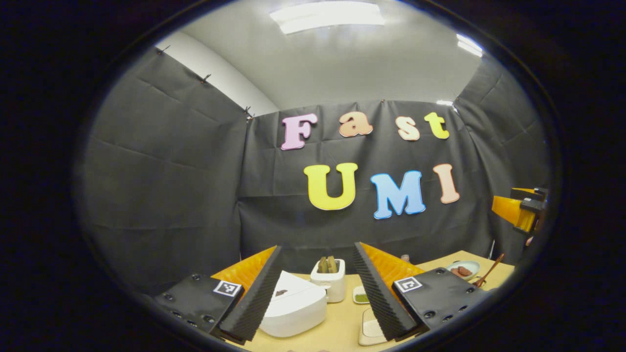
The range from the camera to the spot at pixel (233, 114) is 115 cm.
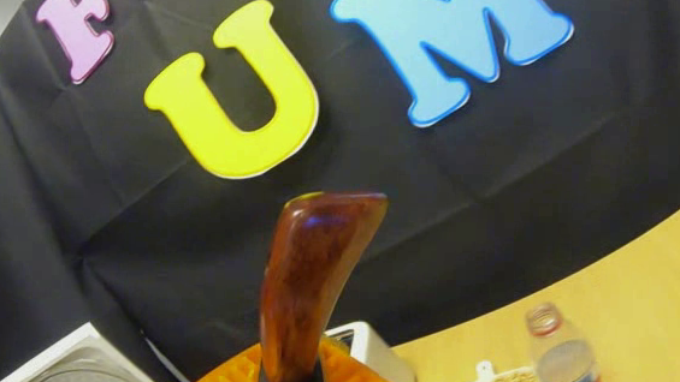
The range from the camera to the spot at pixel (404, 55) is 59 cm.
